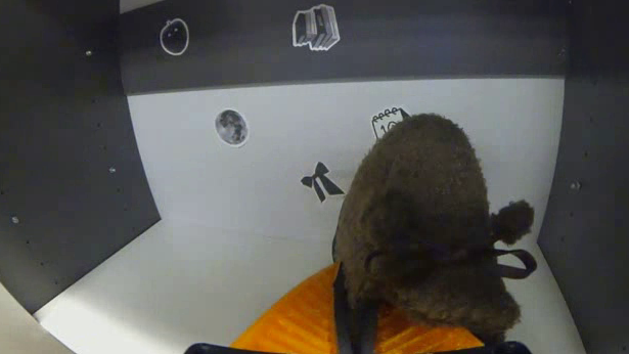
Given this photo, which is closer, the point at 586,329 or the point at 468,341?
the point at 468,341

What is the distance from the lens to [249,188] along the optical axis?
14.31 inches

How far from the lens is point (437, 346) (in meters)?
0.09

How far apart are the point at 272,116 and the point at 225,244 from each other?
7.19 inches

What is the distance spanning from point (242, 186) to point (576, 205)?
333 millimetres

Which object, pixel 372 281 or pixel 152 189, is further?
pixel 152 189

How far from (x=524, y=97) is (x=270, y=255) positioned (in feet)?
1.02

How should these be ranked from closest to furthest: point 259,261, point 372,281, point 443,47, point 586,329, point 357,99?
point 372,281, point 586,329, point 443,47, point 357,99, point 259,261

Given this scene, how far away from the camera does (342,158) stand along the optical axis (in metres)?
0.31

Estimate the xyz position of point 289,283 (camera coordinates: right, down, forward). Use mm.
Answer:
(-26, 117, 299)

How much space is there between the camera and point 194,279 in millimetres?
309

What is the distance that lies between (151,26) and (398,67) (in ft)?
0.94

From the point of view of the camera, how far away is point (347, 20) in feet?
0.83

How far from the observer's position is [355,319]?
10.3cm

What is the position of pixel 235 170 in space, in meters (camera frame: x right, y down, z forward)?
(-0.088, -0.007, 0.358)

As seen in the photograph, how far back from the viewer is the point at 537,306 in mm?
208

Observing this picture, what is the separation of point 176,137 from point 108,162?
0.10 metres

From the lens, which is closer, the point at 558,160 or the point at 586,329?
the point at 586,329

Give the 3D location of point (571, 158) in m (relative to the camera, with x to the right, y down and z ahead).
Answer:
(0.214, -0.009, 0.213)

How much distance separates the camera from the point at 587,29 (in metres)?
0.15

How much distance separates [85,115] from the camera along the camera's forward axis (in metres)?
0.30

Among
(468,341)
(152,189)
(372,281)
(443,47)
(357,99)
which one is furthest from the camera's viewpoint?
(152,189)

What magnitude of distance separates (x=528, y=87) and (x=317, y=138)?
0.670 ft
